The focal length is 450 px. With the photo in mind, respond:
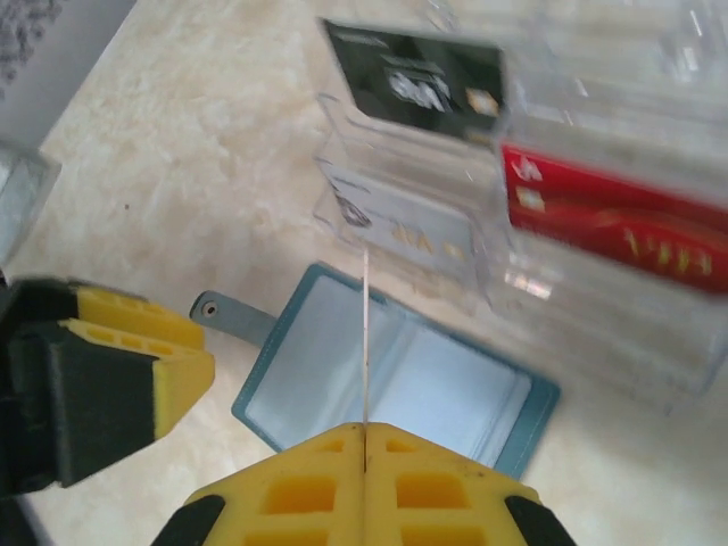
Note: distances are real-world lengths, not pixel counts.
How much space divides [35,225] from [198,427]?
0.322 meters

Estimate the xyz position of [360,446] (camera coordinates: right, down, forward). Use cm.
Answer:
(-0.1, 3.0, 7.9)

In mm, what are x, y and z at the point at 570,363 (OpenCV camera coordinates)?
(94, 39, 203)

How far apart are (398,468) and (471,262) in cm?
15.1

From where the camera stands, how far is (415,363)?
22.3 centimetres

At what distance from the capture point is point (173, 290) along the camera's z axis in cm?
33.1

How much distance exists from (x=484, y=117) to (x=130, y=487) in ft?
0.996

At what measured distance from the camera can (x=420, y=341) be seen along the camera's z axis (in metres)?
0.229

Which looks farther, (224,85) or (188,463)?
(224,85)

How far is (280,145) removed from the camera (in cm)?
33.3

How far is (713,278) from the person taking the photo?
15.2 cm

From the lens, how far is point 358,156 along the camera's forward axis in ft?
0.972

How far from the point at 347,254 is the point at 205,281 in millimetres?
115

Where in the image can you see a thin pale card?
[365,330]

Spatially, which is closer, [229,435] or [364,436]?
[364,436]

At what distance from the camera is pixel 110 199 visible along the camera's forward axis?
1.337 feet

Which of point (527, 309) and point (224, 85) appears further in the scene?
point (224, 85)

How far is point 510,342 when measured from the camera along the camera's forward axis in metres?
0.217
